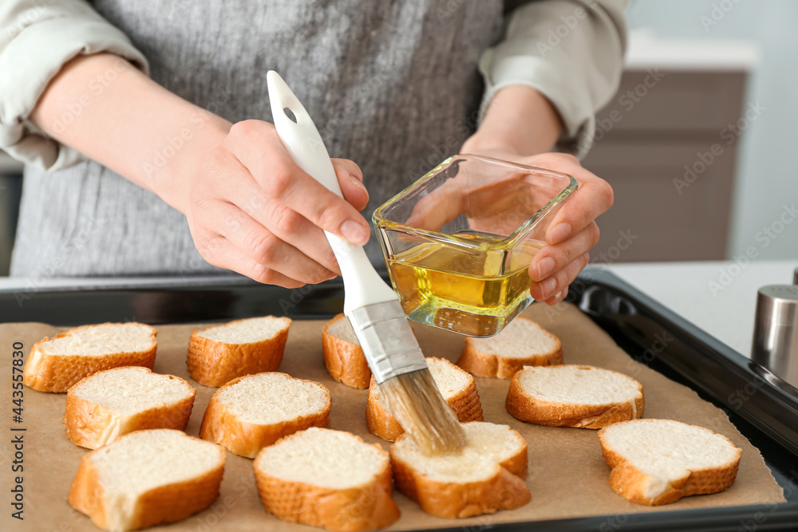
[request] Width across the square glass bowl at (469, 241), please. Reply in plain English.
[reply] From the image, the width of the square glass bowl at (469, 241) is estimated at 85 millimeters.
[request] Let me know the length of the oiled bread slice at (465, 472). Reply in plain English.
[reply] The span of the oiled bread slice at (465, 472) along its longest direction is 60 millimeters.
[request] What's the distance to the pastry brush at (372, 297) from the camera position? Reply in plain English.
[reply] From where the picture was taken, the pastry brush at (372, 297) is about 518 millimeters away.
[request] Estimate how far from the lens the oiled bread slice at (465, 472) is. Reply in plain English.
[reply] The distance from the camera to the oiled bread slice at (465, 472) is 509 millimeters.
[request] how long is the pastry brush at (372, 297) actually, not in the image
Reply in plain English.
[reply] The object referred to as the pastry brush at (372, 297) is roughly 194 millimeters long.
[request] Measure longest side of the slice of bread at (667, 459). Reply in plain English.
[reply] The length of the slice of bread at (667, 459) is about 65 millimeters.
